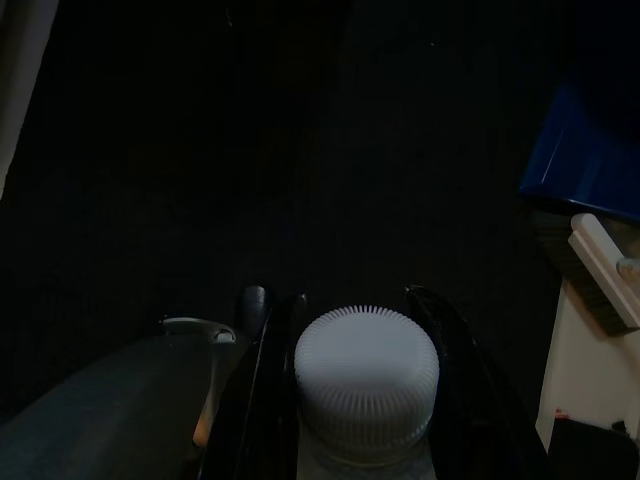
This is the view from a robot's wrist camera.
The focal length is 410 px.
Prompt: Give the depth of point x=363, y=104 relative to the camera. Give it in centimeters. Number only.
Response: 65.0

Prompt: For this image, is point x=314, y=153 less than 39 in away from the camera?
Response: yes

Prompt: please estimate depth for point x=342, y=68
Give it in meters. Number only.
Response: 0.649

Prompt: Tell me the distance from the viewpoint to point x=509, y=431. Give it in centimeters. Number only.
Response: 6.2

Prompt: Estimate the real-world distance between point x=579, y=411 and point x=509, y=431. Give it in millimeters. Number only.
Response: 711

